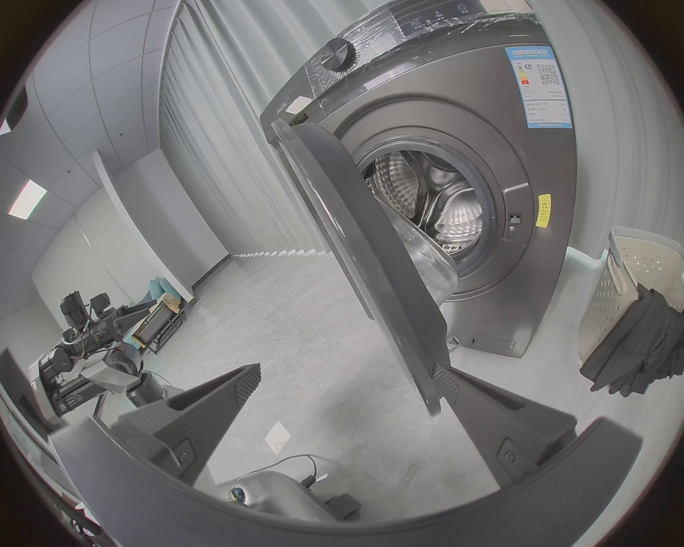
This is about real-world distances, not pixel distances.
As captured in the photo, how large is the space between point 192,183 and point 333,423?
3419 mm

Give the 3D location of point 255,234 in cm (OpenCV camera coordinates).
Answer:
(-107.1, -47.5, 213.7)

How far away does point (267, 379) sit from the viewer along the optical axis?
78.1 cm

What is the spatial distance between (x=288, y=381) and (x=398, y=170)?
0.953 m

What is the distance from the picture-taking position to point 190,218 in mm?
2744

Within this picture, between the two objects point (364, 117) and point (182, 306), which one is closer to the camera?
point (364, 117)

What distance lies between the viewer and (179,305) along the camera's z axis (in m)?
2.022

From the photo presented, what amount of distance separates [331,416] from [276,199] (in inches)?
59.20

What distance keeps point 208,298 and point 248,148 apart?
1994 millimetres

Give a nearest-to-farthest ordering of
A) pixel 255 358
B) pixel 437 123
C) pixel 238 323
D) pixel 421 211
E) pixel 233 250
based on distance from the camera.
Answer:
pixel 437 123 → pixel 421 211 → pixel 255 358 → pixel 238 323 → pixel 233 250

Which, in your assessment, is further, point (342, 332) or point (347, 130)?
point (342, 332)

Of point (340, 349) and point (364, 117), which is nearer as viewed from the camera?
point (364, 117)

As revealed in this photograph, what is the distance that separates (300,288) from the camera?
1302 mm

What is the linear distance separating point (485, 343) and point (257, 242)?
2457mm

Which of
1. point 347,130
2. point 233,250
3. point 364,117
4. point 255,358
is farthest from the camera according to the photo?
point 233,250

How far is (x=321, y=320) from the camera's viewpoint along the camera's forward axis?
3.120 feet

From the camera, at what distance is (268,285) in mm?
1597

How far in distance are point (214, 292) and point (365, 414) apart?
8.411 feet

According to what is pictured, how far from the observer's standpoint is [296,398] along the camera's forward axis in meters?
0.646

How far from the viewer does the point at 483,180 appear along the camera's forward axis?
224mm

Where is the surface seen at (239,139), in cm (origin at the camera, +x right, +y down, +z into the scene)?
(-80.7, -104.8, 114.3)

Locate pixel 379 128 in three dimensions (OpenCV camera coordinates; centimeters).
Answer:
(6.3, -24.8, 26.6)

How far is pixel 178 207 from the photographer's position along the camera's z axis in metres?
2.580
